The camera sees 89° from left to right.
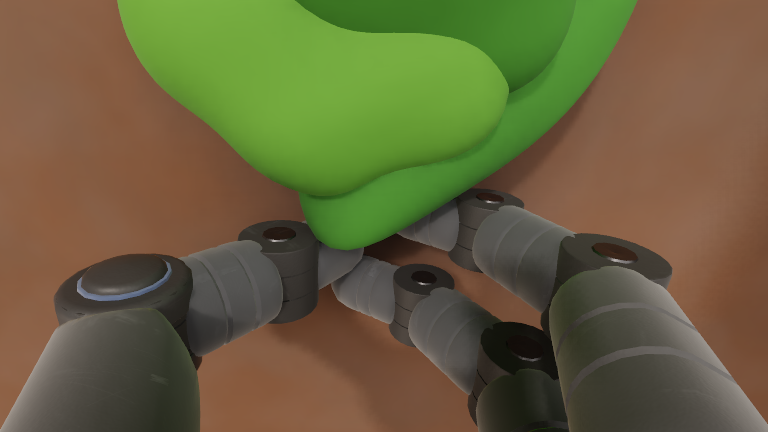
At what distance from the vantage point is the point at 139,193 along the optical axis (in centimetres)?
15.6

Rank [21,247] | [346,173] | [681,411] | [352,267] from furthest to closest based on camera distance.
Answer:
[21,247] > [352,267] > [346,173] > [681,411]

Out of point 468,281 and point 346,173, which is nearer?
point 346,173

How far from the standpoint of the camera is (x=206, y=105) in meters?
0.077

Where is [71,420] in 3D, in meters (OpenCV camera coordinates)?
(-0.044, 0.029, 0.055)

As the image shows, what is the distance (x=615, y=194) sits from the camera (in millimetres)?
158

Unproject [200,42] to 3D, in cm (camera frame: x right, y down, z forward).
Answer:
(-3.1, -2.9, 6.6)

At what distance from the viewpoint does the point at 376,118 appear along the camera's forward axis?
0.081m

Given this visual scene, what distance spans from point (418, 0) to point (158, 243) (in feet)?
0.486

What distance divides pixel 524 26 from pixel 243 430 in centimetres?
22.1

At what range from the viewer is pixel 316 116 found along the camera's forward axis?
77mm

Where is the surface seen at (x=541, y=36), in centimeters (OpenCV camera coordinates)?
(3.0, -3.4, 7.5)

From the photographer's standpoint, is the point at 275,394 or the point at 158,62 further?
the point at 275,394

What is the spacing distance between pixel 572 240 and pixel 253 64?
81 mm

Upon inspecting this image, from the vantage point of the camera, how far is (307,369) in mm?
190

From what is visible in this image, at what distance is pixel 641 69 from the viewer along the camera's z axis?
14.0 centimetres

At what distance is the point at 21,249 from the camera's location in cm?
16.4

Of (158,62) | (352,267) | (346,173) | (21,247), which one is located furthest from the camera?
(21,247)

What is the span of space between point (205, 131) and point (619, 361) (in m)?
0.145

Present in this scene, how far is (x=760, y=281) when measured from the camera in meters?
0.174

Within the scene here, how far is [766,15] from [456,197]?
12.4cm

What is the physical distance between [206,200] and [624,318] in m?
0.145
